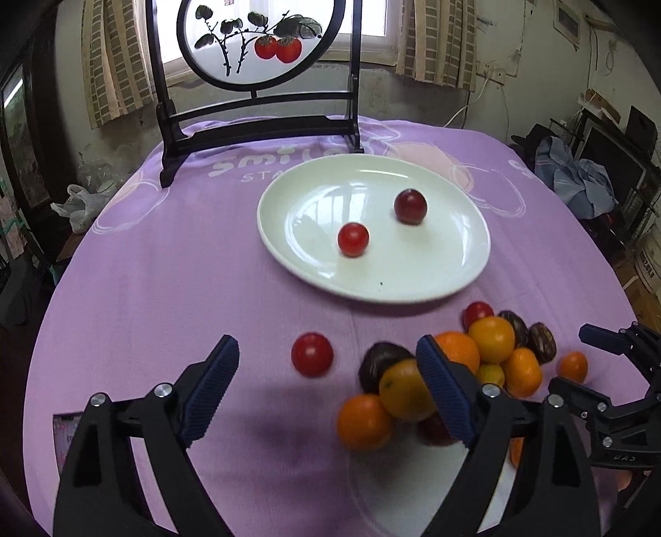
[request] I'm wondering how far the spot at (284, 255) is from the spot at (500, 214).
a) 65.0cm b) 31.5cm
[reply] b) 31.5cm
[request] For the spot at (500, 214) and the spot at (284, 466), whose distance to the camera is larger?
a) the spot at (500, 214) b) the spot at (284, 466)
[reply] a) the spot at (500, 214)
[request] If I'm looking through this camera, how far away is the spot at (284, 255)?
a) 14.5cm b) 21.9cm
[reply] b) 21.9cm
